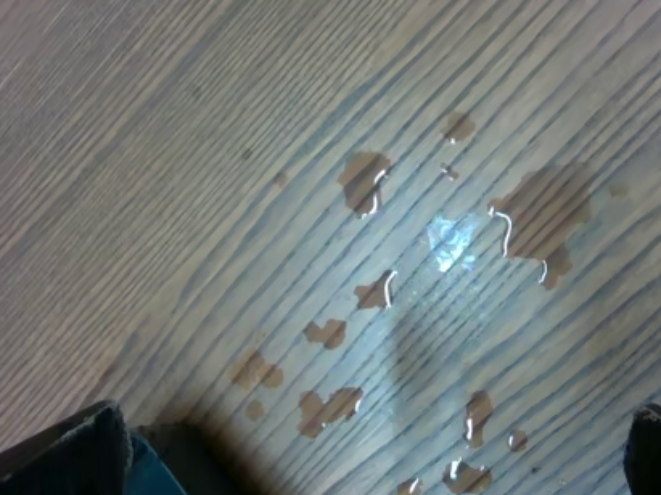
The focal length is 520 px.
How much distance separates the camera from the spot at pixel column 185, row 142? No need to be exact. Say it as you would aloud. Twenty-eight centimetres.
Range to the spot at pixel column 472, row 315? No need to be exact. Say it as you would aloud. Twenty-two centimetres.
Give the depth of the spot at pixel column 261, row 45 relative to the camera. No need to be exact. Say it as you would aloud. Twenty-seven centimetres.
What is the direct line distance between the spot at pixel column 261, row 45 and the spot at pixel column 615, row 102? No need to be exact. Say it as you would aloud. Seventeen centimetres.
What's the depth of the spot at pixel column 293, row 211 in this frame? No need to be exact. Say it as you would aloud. Twenty-five centimetres.
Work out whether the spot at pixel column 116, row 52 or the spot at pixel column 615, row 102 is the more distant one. The spot at pixel column 116, row 52.
